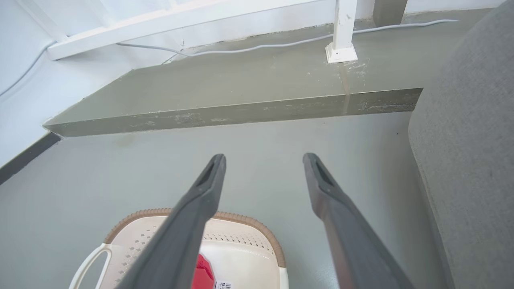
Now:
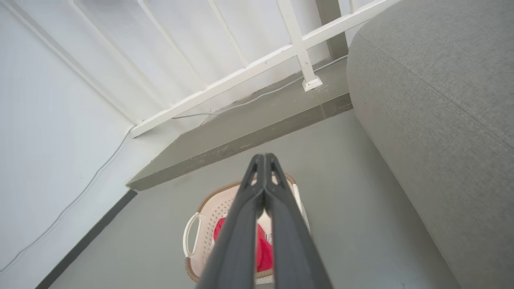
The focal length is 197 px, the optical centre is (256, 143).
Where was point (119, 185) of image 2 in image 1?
[33, 124]
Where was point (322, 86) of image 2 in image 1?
[355, 63]
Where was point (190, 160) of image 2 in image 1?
[135, 117]
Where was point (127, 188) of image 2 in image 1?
[46, 130]
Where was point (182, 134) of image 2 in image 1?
[135, 70]
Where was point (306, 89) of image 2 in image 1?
[330, 59]
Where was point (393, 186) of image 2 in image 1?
[424, 274]
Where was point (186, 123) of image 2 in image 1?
[143, 55]
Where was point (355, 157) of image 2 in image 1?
[376, 198]
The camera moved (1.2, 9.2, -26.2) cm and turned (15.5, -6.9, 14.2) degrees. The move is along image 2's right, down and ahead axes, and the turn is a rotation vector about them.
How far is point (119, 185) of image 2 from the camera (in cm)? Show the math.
Same point in image 1: (33, 124)
Lens distortion: too large to triangulate
Estimated depth ~ 97.1 cm
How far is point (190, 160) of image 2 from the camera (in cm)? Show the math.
Same point in image 1: (135, 117)
Lens distortion: small
Corrected for the turn = (135, 117) rotated by (-15.5, 6.9, -14.2) degrees = (167, 197)
Disparity in y = 197 - 160 = 37 px
Pixels from centre = 197 - 143 = 54 px
Depth = (focal length * move down - pixels from centre * move ahead) / disparity = (197 * 9.2 - 54 * (-26.2)) / 37 = (1812.4 - (-1414.8)) / 37 = 3227.2 / 37 = 87.2 cm
